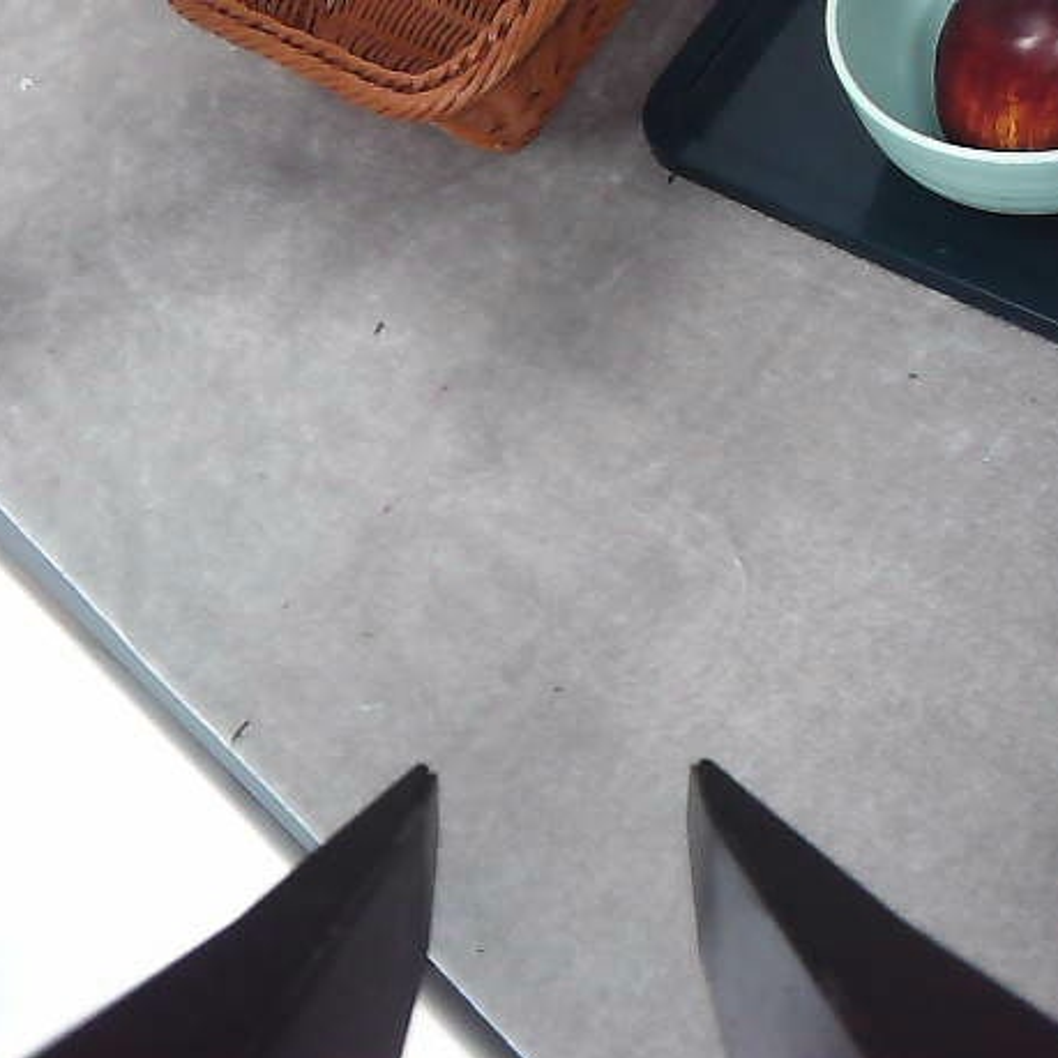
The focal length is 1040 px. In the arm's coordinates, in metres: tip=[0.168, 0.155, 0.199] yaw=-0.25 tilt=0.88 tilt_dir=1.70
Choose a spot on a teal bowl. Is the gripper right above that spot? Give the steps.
Teal bowl: at (879, 40)
Going straight down, the gripper lands at: (826, 924)
Gap right in the picture ≈ 0.047 m
Gap up in the picture ≈ 0.245 m
Picture right, in the arm's axes = (cos(yaw), sin(yaw)) = (cos(-0.25), sin(-0.25)) = (0.969, -0.247)
Picture up, in the arm's axes = (-sin(yaw), cos(yaw)) = (0.247, 0.969)
Move = gap right * picture right + gap up * picture up = 0.047 * (0.969, -0.247) + 0.245 * (0.247, 0.969) = (0.106, 0.226) m
Goal = tip + move = (0.168, 0.155) + (0.106, 0.226) = (0.274, 0.381) m
Distance to move = sqrt(0.106^2 + 0.226^2) = 0.250 m
Lined up (within 0.02 m)? 0.250 >= 0.02, so no
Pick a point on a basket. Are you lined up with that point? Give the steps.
Basket: at (485, 70)
Going straight down, the gripper lands at: (826, 924)
Gap right in the picture ≈ -0.071 m
Gap up in the picture ≈ 0.254 m
Picture right, in the arm's axes = (cos(yaw), sin(yaw)) = (cos(-0.25), sin(-0.25)) = (0.969, -0.247)
Picture up, in the arm's axes = (-sin(yaw), cos(yaw)) = (0.247, 0.969)
Move = gap right * picture right + gap up * picture up = -0.071 * (0.969, -0.247) + 0.254 * (0.247, 0.969) = (-0.006, 0.264) m
Goal = tip + move = (0.168, 0.155) + (-0.006, 0.264) = (0.162, 0.419) m
Distance to move = sqrt((-0.006)^2 + 0.264^2) = 0.264 m
Lined up (within 0.02 m)? 0.264 >= 0.02, so no
